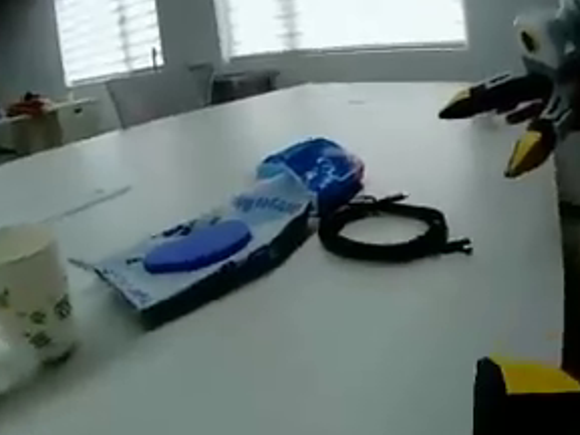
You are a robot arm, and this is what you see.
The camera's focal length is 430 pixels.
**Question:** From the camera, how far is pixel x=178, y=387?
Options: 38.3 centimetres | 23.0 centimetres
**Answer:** 23.0 centimetres

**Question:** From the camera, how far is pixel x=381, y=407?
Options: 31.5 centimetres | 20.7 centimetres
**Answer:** 20.7 centimetres

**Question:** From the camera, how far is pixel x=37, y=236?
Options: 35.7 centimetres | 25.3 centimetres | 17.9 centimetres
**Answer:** 25.3 centimetres

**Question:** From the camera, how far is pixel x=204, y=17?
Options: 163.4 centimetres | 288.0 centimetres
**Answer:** 288.0 centimetres

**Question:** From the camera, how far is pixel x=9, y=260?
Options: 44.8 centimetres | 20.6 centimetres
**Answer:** 20.6 centimetres

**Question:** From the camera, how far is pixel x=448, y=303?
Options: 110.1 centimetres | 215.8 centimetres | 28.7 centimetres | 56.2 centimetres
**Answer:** 28.7 centimetres

